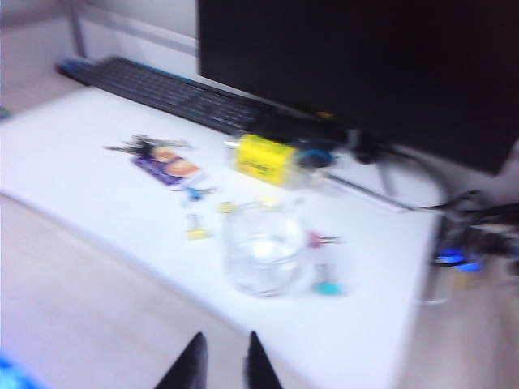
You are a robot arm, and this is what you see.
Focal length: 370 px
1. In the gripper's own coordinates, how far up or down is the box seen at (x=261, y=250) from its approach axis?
down: 23.7 centimetres
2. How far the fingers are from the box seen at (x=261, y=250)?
39.1 centimetres
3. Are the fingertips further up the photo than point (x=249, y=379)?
yes
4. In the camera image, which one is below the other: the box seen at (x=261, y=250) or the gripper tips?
the gripper tips
